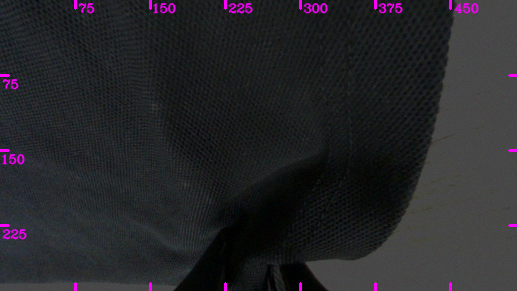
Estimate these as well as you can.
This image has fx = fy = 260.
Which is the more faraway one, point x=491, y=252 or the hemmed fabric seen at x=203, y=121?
point x=491, y=252
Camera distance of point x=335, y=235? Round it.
0.07 meters
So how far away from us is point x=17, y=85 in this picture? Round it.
0.07 meters
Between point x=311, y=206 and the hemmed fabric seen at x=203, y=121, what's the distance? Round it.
0.04 meters
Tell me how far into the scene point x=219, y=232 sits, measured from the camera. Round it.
0.09 meters
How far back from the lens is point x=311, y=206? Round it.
0.07 meters
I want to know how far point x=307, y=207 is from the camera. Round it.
0.07 meters
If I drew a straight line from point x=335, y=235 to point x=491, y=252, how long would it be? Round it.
0.06 meters
